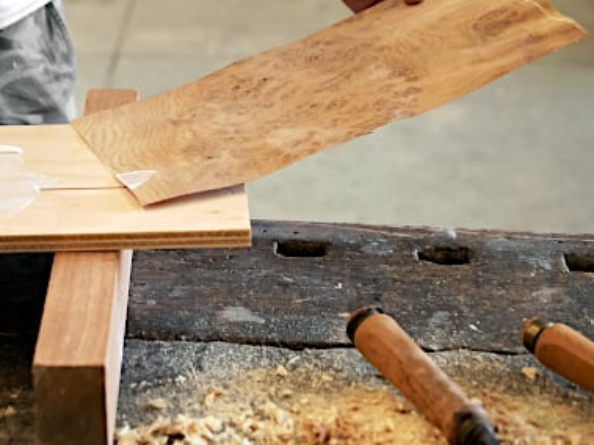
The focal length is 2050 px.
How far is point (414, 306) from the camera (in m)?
1.69
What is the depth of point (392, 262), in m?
1.77
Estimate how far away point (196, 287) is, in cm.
173.8
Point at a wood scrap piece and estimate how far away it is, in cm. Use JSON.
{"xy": [328, 86], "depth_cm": 177.1}
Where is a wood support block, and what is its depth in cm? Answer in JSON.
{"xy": [80, 347], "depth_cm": 149.0}
